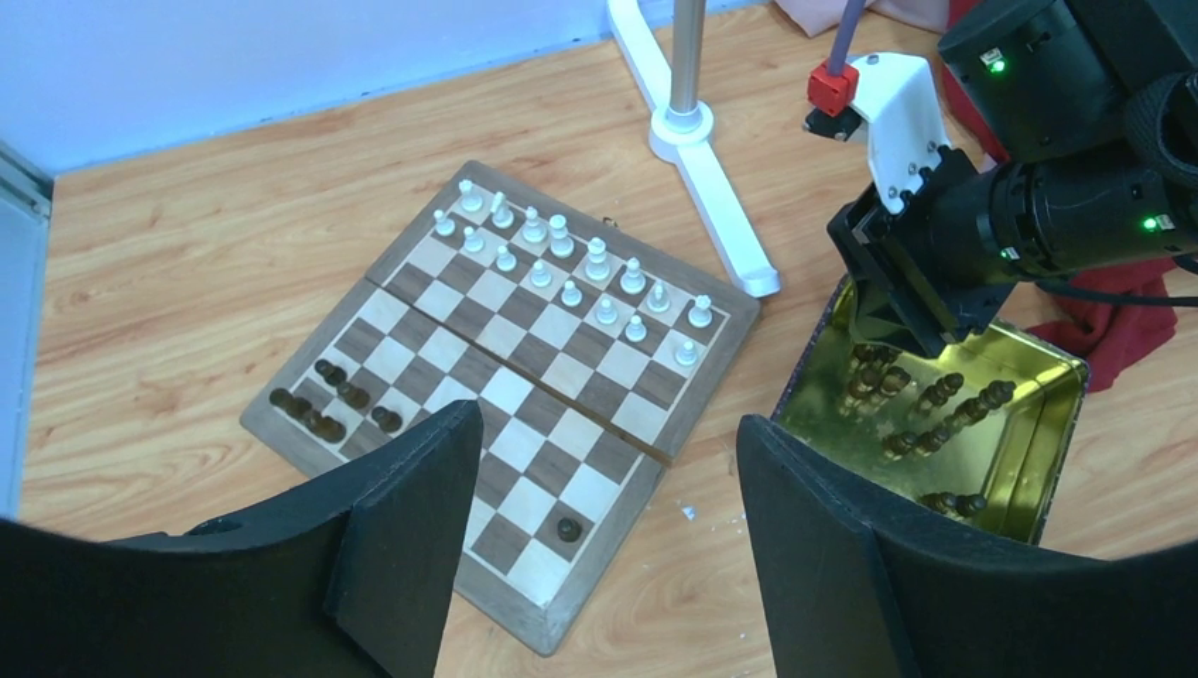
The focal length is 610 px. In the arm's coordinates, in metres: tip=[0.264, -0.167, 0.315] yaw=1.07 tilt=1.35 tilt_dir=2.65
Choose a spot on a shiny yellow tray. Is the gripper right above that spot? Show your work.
Shiny yellow tray: pixel (1000, 462)
Where the gripper would land: (630, 574)
Gap right in the image ≈ 0.265 m
Gap up in the image ≈ 0.078 m
Image right, in the arm's axes = (cos(yaw), sin(yaw)) = (cos(1.07), sin(1.07)) = (0.480, 0.877)
Image up, in the arm's axes = (-sin(yaw), cos(yaw)) = (-0.877, 0.480)
Move = gap right × image right + gap up × image up = 0.265 × (0.480, 0.877) + 0.078 × (-0.877, 0.480) = (0.059, 0.270) m
Target = tip + move = (0.264, -0.167) + (0.059, 0.270) = (0.323, 0.103) m
Distance to move = √(0.059² + 0.270²) = 0.276 m
Lined up (within 0.02 m)? 0.276 ≥ 0.02, so no
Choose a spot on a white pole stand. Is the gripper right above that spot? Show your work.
White pole stand: pixel (680, 130)
Where the gripper would land: (630, 574)
Gap right in the image ≈ 0.042 m
Gap up in the image ≈ 0.366 m
Image right, in the arm's axes = (cos(yaw), sin(yaw)) = (cos(1.07), sin(1.07)) = (0.480, 0.877)
Image up, in the arm's axes = (-sin(yaw), cos(yaw)) = (-0.877, 0.480)
Move = gap right × image right + gap up × image up = 0.042 × (0.480, 0.877) + 0.366 × (-0.877, 0.480) = (-0.301, 0.213) m
Target = tip + move = (0.264, -0.167) + (-0.301, 0.213) = (-0.037, 0.046) m
Distance to move = √((-0.301)² + 0.213²) = 0.369 m
Lined up (within 0.02 m)? 0.369 ≥ 0.02, so no
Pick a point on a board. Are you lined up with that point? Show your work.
Board: pixel (442, 332)
Where the gripper would land: (630, 574)
Gap right in the image ≈ -0.145 m
Gap up in the image ≈ 0.169 m
Image right, in the arm's axes = (cos(yaw), sin(yaw)) = (cos(1.07), sin(1.07)) = (0.480, 0.877)
Image up, in the arm's axes = (-sin(yaw), cos(yaw)) = (-0.877, 0.480)
Move = gap right × image right + gap up × image up = -0.145 × (0.480, 0.877) + 0.169 × (-0.877, 0.480) = (-0.218, -0.046) m
Target = tip + move = (0.264, -0.167) + (-0.218, -0.046) = (0.046, -0.213) m
Distance to move = √((-0.218)² + (-0.046)²) = 0.223 m
Lined up (within 0.02 m)? 0.223 ≥ 0.02, so no
